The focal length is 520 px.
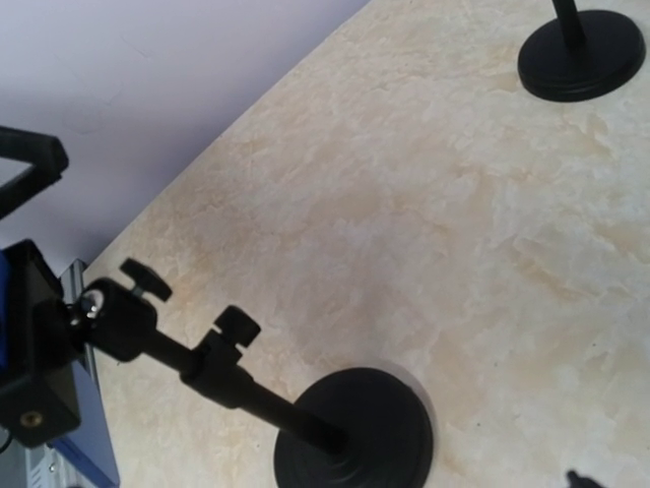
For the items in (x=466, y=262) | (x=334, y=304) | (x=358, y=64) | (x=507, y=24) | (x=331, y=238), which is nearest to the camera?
(x=466, y=262)

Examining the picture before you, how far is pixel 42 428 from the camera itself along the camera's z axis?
0.159 metres

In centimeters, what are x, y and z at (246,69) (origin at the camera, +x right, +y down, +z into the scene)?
(-10.6, -25.3, 72.5)

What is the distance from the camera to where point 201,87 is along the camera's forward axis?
709 millimetres

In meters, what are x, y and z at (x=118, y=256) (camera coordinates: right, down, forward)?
(-0.272, 0.017, 0.674)

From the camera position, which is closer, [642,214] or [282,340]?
[642,214]

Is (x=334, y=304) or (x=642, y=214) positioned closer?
(x=642, y=214)

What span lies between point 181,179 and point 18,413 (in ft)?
1.876

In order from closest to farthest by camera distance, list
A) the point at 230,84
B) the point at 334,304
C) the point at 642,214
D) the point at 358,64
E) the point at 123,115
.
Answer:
the point at 642,214
the point at 334,304
the point at 358,64
the point at 123,115
the point at 230,84

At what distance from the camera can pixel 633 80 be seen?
1.214ft

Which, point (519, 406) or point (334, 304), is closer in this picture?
point (519, 406)

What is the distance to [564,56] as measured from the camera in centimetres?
40.6

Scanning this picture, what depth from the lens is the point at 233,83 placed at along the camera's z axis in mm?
726

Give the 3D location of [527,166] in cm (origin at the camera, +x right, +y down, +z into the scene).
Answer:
(16.1, -6.0, 38.3)

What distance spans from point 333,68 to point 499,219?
35.9 centimetres

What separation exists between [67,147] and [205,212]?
0.240m

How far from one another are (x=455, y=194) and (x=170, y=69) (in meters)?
0.459

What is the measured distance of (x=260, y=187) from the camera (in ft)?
1.877

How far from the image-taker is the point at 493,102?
44.6cm

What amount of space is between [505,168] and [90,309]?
12.74 inches

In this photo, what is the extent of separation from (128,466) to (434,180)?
1.222 ft

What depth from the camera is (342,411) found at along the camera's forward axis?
335 mm

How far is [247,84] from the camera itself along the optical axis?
0.737 meters
